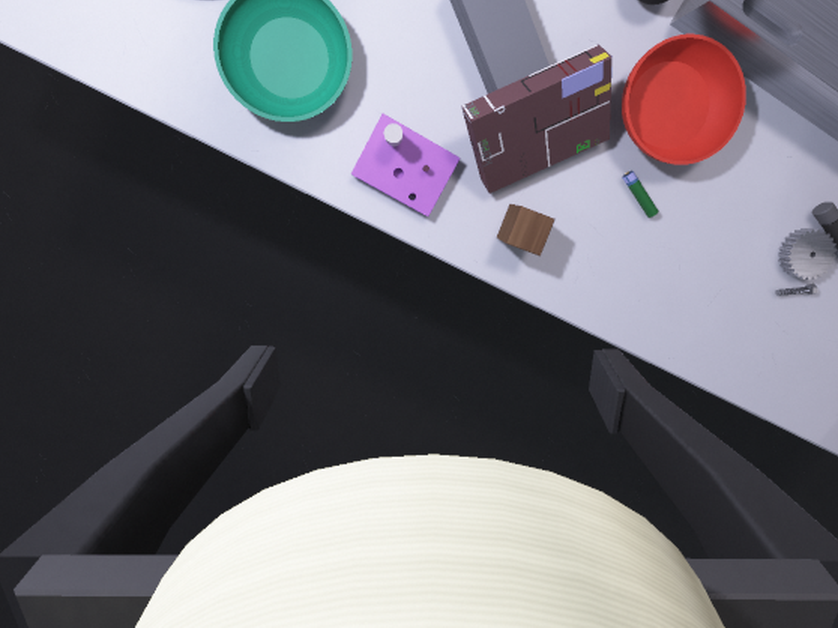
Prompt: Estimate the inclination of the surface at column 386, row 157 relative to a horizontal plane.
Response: ~0 degrees

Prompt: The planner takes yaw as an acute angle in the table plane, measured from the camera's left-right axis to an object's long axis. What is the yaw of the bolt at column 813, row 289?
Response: ~5 degrees

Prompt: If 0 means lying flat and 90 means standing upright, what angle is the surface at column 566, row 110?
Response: ~43 degrees

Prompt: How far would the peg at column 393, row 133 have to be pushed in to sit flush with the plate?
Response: ~3.4 cm

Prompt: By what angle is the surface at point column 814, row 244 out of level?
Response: ~1 degree

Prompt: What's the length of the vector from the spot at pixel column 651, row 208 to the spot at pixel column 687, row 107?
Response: ~9.0 cm

